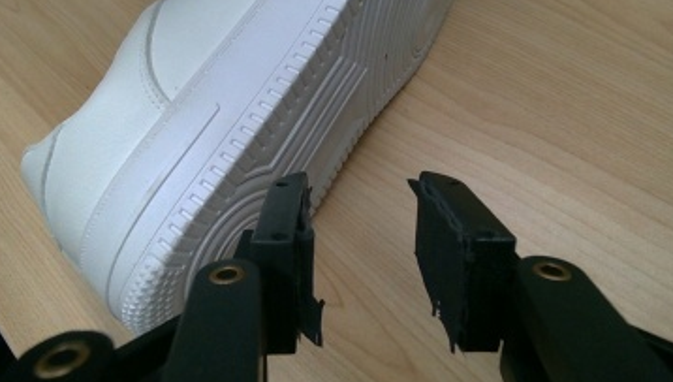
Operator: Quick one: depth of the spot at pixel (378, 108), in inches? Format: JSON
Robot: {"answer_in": 8.2}
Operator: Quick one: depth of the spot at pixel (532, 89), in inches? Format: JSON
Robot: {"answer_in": 8.8}
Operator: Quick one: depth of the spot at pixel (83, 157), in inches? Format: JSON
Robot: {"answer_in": 5.5}
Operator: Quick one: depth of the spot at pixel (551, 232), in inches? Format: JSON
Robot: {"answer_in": 7.5}
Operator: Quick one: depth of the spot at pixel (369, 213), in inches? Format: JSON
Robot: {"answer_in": 8.0}
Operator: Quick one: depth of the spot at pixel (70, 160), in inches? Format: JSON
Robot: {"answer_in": 5.6}
